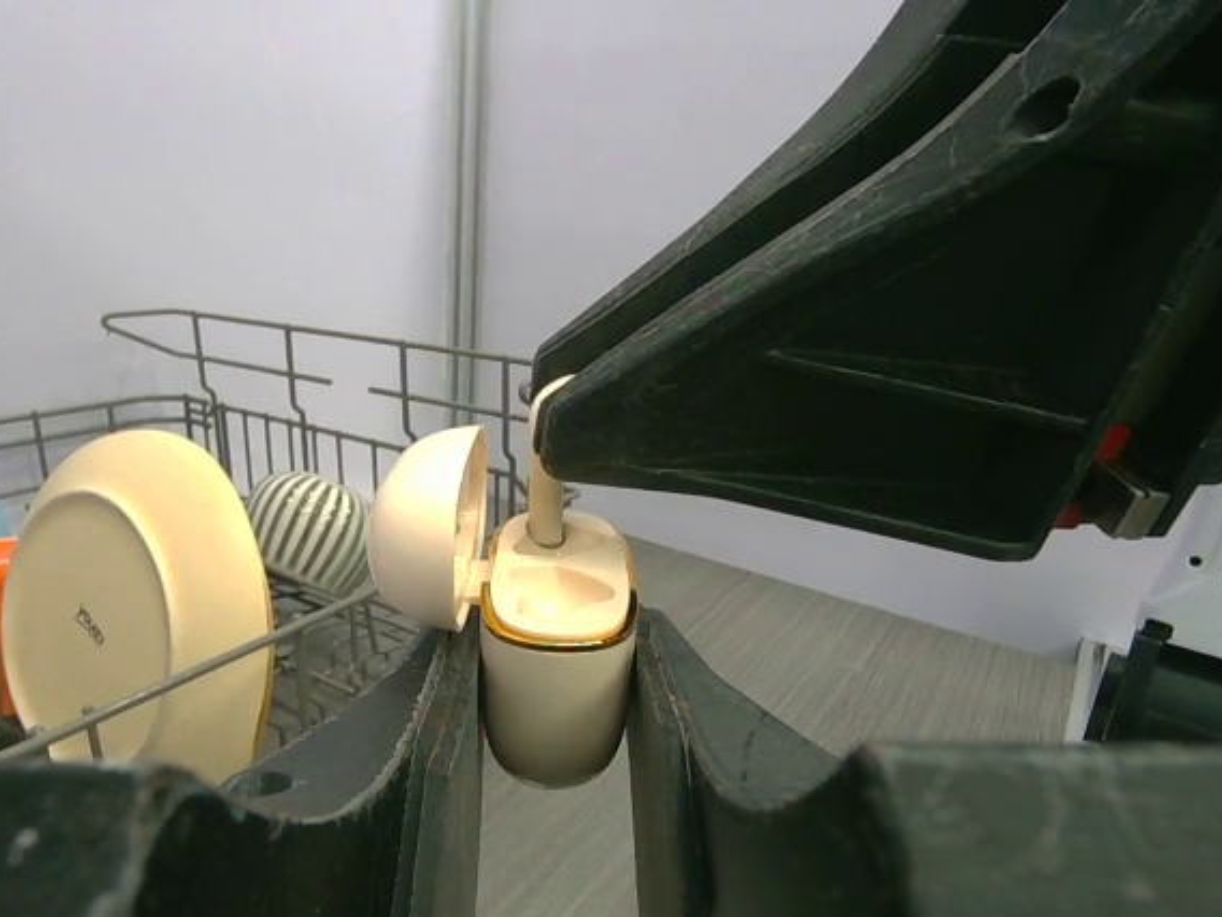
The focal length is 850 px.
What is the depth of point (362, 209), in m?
0.883
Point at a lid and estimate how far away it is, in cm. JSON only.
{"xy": [429, 517], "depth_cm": 11.0}
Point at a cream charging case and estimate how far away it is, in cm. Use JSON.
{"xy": [558, 608], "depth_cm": 11.9}
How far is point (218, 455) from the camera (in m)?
0.769
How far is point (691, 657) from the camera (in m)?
0.114
